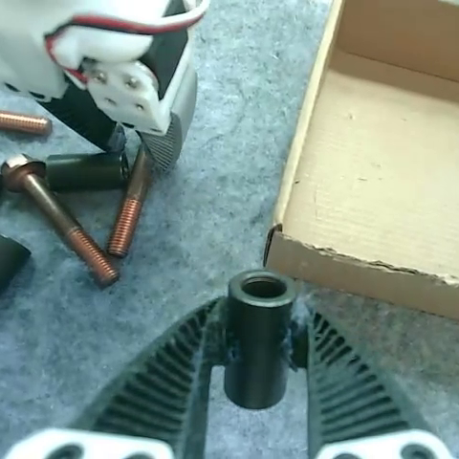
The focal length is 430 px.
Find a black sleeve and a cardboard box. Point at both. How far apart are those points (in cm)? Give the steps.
Black sleeve: at (259, 356), depth ≈ 11.3 cm
Cardboard box: at (396, 281), depth ≈ 17.5 cm
Offset in the image plane ≈ 5.3 cm
Depth offset = 17.5 - 11.3 = 6.2 cm
Straight-line distance = sqrt(offset in the image plane^2 + depth offset^2) = sqrt(5.3^2 + 6.2^2) = 8.2 cm
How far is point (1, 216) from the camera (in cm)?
20.3
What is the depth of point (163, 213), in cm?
21.3
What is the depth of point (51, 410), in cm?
17.3
